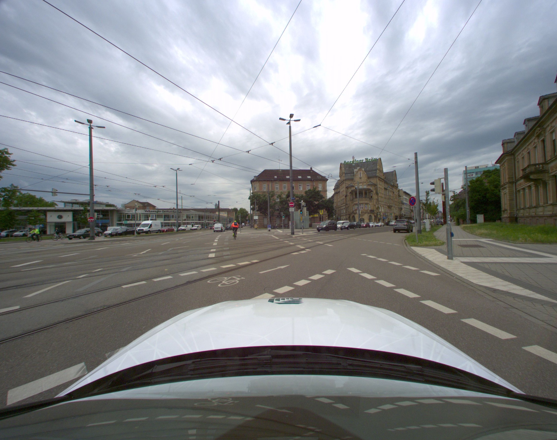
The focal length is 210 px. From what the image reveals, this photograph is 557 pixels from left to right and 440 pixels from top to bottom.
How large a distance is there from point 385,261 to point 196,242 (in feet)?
45.5

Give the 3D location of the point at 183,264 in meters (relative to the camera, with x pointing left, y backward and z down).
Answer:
(3.53, -7.43, 1.61)

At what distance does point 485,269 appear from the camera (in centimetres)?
606

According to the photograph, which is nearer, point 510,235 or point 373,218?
point 510,235

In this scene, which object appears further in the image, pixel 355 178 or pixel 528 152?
pixel 355 178

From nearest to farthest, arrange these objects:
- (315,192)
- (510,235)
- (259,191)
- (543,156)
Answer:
(510,235), (543,156), (315,192), (259,191)

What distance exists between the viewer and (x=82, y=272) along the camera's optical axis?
261 inches

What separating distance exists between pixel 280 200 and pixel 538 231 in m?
48.2

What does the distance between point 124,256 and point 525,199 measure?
44354 mm

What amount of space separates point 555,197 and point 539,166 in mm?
4738

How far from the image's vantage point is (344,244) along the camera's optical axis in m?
13.0

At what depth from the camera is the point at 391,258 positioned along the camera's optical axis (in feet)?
27.4

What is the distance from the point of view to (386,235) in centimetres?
2037

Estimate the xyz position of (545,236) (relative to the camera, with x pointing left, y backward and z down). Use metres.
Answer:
(-13.78, -10.91, 0.89)

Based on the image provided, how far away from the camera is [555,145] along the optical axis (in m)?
18.9

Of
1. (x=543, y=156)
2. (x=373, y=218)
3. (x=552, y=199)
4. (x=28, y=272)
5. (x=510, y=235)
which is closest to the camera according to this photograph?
(x=28, y=272)

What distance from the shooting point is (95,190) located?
24.9 meters

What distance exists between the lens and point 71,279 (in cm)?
573

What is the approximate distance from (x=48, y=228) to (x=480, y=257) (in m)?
87.2

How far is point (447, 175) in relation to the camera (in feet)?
26.0

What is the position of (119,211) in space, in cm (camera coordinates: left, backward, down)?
(5126, -6569, -235)

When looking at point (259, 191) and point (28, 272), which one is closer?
point (28, 272)

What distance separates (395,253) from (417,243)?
3.70 meters
